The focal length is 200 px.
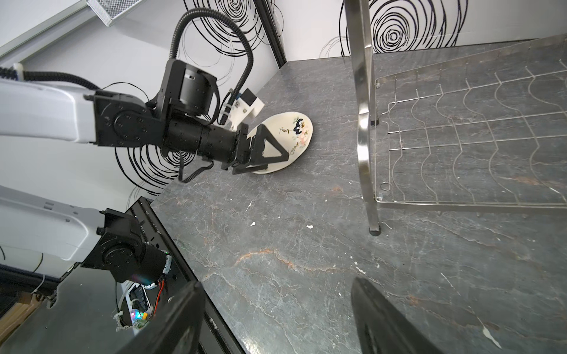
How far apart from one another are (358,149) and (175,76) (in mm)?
266

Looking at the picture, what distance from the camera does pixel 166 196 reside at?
1.909 feet

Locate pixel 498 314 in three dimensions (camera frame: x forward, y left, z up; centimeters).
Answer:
(20.0, -22.5, -13.1)

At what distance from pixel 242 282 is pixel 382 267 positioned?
0.704 ft

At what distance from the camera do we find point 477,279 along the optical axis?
22.0 centimetres

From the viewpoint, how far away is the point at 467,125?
0.33 meters

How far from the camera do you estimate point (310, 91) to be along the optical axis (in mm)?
598

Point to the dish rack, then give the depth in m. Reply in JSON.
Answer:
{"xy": [363, 123], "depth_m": 0.219}

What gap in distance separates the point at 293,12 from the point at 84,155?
0.77 meters

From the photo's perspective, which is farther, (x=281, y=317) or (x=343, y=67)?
(x=343, y=67)

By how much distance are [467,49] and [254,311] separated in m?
0.65

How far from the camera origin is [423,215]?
0.28 meters

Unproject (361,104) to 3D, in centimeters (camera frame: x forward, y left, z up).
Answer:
(22.1, -9.5, 7.5)

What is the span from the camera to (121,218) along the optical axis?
345 mm

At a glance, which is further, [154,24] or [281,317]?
[154,24]

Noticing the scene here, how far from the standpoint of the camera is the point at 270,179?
1.466ft

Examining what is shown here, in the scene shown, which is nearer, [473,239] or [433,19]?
[473,239]

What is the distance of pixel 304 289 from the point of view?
28.6 cm
